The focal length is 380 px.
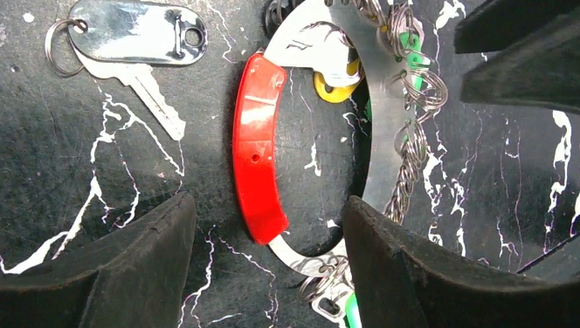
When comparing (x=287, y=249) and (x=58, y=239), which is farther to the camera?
(x=287, y=249)

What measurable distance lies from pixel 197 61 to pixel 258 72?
2.4cm

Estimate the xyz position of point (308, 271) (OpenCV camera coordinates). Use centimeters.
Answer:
(0.9, 5.3, 18.7)

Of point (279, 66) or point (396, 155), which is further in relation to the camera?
point (396, 155)

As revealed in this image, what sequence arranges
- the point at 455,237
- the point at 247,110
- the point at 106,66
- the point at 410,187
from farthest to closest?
the point at 455,237
the point at 410,187
the point at 247,110
the point at 106,66

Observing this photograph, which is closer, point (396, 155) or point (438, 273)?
point (438, 273)

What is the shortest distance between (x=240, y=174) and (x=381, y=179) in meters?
0.077

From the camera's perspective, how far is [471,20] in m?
0.156

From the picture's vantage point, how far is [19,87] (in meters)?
0.119

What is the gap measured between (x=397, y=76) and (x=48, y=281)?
16.1cm

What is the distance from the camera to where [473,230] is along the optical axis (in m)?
0.254

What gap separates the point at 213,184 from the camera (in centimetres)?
15.8

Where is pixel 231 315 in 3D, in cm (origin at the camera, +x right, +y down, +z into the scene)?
(-2.7, 6.9, 17.3)

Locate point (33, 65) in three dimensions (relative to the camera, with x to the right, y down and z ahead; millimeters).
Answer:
(-85, -32, 120)

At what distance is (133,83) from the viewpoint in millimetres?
134

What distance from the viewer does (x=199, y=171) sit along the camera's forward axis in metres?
0.154

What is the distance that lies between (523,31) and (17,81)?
19.0 centimetres

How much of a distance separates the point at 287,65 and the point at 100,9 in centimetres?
7.4

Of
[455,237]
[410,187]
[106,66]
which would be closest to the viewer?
[106,66]

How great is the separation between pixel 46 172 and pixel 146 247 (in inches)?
2.47

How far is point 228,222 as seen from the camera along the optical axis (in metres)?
0.164

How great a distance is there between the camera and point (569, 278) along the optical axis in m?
0.338

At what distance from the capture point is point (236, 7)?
15.0 centimetres
